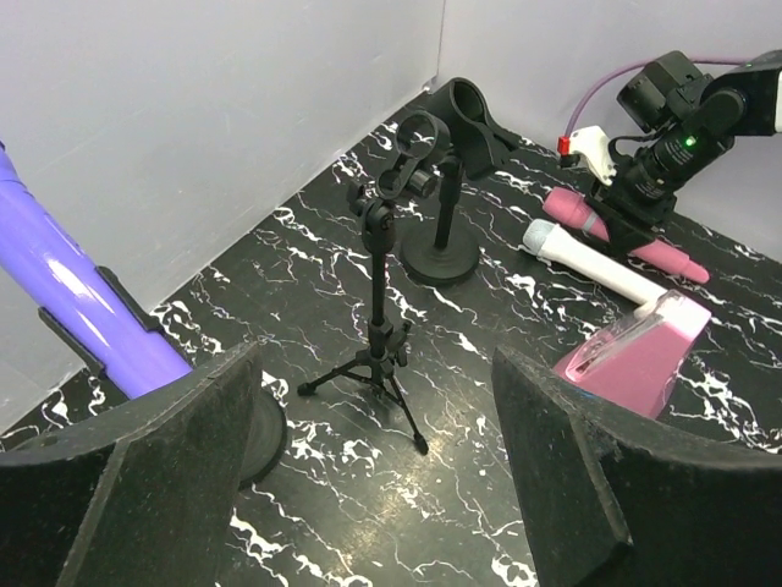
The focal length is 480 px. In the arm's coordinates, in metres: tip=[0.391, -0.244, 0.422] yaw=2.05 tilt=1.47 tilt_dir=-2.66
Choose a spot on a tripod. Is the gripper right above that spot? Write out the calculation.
Tripod: at (384, 355)
Where the gripper would land: (377, 536)
Gap right in the picture ≈ 0.004 m
Gap up in the picture ≈ 0.153 m
Picture right, in the arm's axes = (cos(yaw), sin(yaw)) = (cos(2.05), sin(2.05)) = (-0.461, 0.887)
Picture up, in the arm's axes = (-sin(yaw), cos(yaw)) = (-0.887, -0.461)
Move = gap right × picture right + gap up × picture up = 0.004 × (-0.461, 0.887) + 0.153 × (-0.887, -0.461) = (-0.138, -0.067) m
Goal = tip + move = (0.391, -0.244) + (-0.138, -0.067) = (0.253, -0.311) m
Distance to move = √((-0.138)² + (-0.067)²) = 0.153 m
Lined up (within 0.02 m)? 0.153 ≥ 0.02, so no
